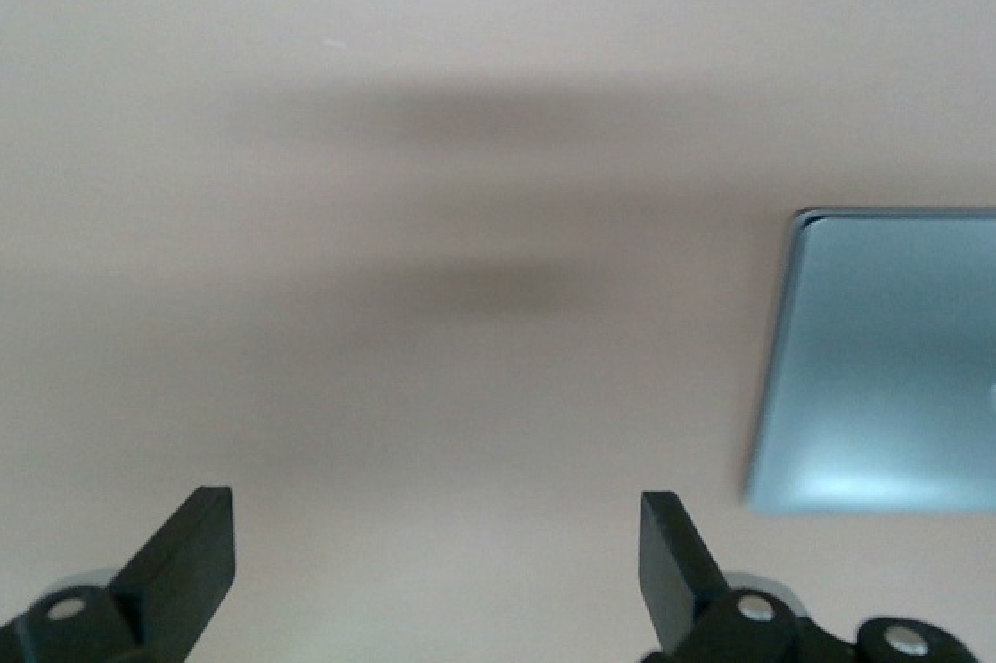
### Measure the gap from the fingertips to the laptop. Measure in mm. Return JSON.
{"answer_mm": 379}

